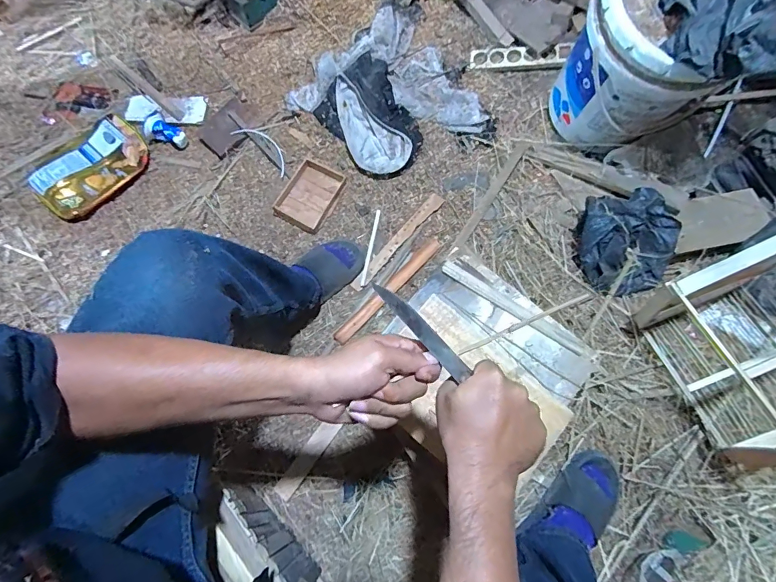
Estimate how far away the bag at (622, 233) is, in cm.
90.0
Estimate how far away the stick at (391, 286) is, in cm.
94.7
